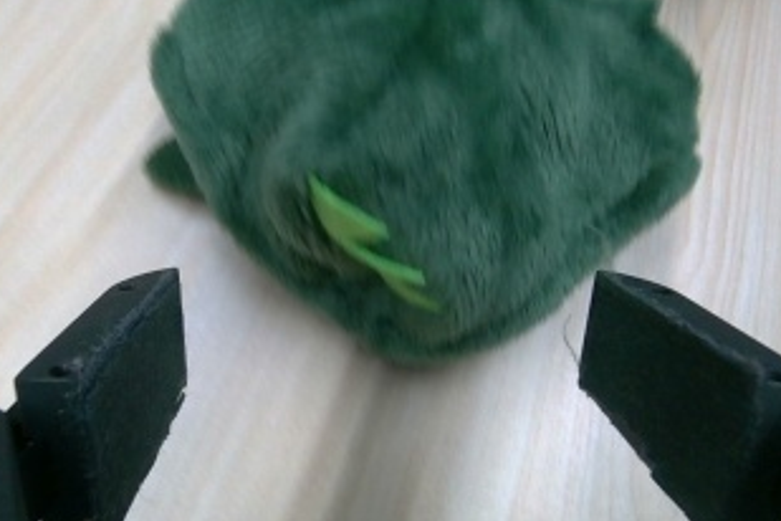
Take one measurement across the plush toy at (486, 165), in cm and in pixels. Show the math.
Physical span ≈ 13.6 cm
Opposite edges: (185, 165), (698, 165)
Apparent span = 698 - 185 = 513 px
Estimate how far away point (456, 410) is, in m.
0.16
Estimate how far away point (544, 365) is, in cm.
16.9
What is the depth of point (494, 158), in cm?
12.1
